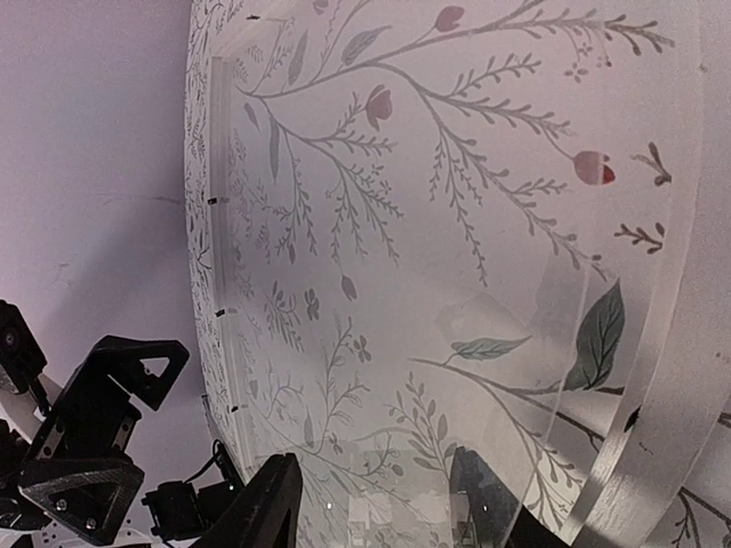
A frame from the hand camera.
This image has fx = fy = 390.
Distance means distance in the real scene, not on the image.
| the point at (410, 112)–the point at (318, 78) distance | 7 cm. |
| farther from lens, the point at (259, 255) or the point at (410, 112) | The point at (259, 255). |
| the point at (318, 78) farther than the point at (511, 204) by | 7 cm. |
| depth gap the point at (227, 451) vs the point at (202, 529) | 13 cm. |
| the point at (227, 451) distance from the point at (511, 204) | 62 cm. |
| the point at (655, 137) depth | 6 cm. |
